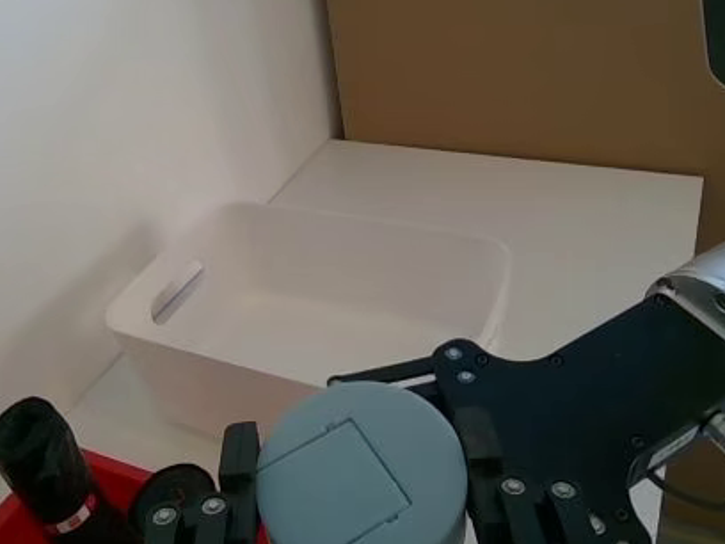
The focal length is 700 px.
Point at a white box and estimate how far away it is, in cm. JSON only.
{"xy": [278, 299], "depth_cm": 72.1}
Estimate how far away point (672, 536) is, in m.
1.141
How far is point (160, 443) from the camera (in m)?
0.602
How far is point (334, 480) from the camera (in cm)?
16.9
